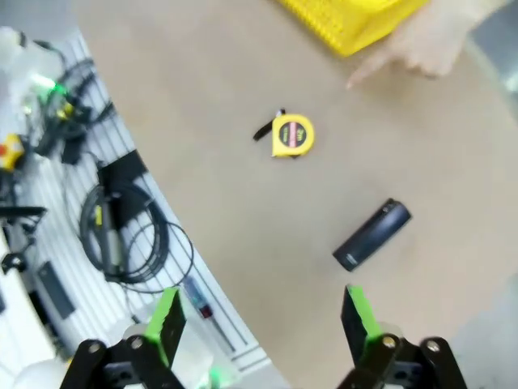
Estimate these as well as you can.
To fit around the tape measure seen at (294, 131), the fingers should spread fifty-eight millimetres.
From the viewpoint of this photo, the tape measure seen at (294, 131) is three hundred ninety-nine millimetres away.
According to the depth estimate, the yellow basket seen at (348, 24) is three hundred eleven millimetres from the camera.
